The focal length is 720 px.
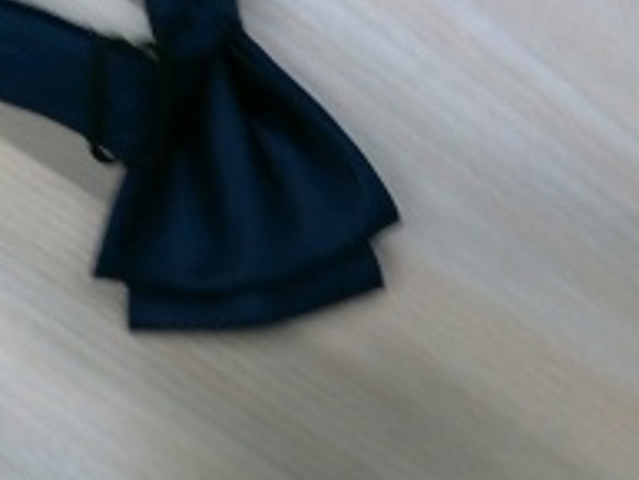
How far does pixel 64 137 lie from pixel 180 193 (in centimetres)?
2.6

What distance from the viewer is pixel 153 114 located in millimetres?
130

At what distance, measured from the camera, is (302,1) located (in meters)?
0.144

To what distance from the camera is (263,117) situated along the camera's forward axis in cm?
13.9

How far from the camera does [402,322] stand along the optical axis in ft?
0.472

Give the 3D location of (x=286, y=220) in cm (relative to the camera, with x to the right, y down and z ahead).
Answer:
(-0.7, -0.4, 13.7)

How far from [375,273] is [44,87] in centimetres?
7.1

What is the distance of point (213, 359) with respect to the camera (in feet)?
0.457

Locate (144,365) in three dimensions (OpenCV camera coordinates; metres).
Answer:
(-0.034, 0.025, 0.138)

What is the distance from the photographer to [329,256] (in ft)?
0.451

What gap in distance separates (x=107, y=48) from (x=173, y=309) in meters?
0.050

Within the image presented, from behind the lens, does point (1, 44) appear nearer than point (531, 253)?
Yes

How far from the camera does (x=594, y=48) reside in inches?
5.93

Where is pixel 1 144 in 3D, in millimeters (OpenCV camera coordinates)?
(-62, -19, 136)

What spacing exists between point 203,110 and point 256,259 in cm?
3.0

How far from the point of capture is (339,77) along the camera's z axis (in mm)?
144

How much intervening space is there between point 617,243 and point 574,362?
0.025 metres

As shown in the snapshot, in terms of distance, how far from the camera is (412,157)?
0.145 meters

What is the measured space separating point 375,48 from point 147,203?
2.15 inches

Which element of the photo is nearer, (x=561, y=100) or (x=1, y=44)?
(x=1, y=44)
